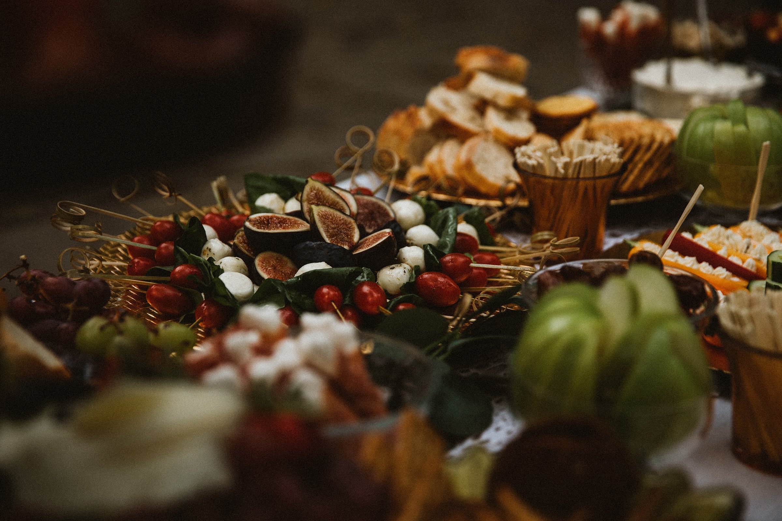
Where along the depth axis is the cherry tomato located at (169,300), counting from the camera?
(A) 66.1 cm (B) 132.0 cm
A

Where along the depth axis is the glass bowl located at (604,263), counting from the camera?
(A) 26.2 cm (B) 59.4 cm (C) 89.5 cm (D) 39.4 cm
B

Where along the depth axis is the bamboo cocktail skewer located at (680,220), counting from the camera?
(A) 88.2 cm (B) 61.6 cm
B

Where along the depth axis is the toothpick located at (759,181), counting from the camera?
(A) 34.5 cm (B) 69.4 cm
B

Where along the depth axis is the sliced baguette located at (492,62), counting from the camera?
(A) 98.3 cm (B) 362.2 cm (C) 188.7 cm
A

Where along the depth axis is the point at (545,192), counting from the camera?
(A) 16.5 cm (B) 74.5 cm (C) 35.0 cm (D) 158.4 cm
B

